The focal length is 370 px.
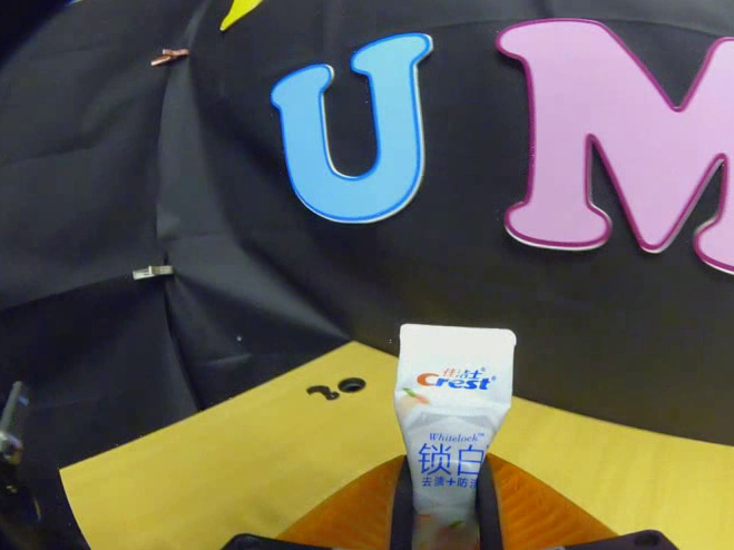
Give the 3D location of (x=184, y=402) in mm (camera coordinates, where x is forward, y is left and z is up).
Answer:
(961, 598, -430)

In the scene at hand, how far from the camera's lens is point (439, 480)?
102 millimetres

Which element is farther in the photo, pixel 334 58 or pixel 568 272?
pixel 334 58

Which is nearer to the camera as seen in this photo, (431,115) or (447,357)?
(447,357)

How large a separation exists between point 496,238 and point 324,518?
399 mm

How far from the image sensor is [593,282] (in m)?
0.349

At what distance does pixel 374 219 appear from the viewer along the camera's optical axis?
0.532 metres

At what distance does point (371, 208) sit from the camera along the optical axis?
529 millimetres

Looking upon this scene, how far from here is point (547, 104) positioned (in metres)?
0.303

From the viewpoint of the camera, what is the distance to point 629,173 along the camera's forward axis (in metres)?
0.272

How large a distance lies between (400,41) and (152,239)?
2.767 feet

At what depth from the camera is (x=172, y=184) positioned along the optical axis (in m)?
0.844

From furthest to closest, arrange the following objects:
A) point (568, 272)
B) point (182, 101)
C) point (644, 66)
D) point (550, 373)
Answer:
point (182, 101) → point (550, 373) → point (568, 272) → point (644, 66)

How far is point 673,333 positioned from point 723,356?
0.082 meters

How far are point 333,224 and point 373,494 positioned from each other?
54.6 cm

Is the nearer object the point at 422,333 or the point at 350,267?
the point at 422,333

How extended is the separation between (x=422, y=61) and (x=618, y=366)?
1.714ft

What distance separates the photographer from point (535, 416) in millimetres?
492

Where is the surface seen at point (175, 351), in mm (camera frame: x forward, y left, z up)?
(951, 591, -241)

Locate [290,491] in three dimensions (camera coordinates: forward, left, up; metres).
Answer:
(0.384, 0.117, -0.315)

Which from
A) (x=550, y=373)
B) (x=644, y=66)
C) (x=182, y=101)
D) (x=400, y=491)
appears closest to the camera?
(x=400, y=491)

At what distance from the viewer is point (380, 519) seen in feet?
0.270

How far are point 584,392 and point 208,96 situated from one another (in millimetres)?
1054
